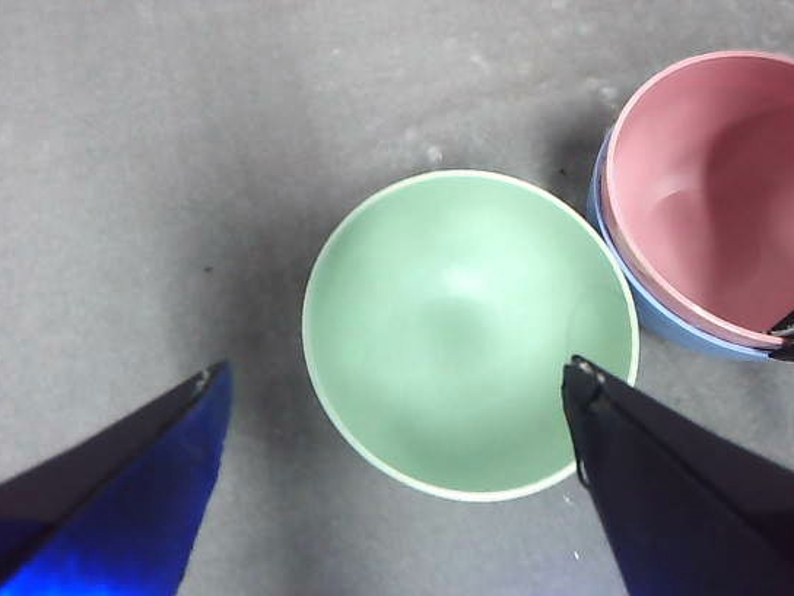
[request] After going 46 centimetres forward, am I still short of the red bowl seen at (x=724, y=195)? Return a boolean.
[reply] false
[request] quick check: the red bowl seen at (x=724, y=195) left or right of the tool tip
Use a full sentence.
[reply] Relative to the gripper, the red bowl seen at (x=724, y=195) is on the right.
[request] What is the separation between the fingertips and the green bowl seen at (x=469, y=335)? Use a full sentence.
[reply] The straight-line distance between the gripper tips and the green bowl seen at (x=469, y=335) is 23.4 centimetres.
